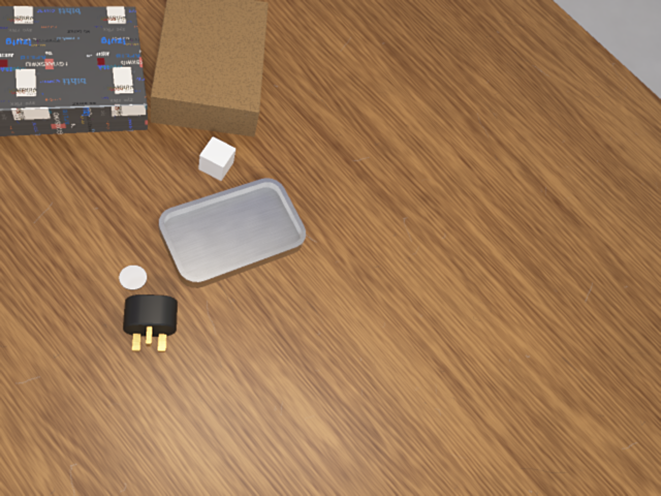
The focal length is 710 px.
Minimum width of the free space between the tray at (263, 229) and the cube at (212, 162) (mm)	19
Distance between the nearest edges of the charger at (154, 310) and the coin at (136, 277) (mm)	17
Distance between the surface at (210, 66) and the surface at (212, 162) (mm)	105
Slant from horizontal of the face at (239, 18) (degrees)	0
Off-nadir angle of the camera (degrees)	29
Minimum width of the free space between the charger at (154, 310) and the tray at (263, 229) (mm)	25
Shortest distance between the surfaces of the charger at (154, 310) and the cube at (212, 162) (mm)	146
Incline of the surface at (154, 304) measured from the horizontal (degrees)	0
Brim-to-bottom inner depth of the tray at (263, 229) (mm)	10
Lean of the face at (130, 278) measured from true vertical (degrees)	90
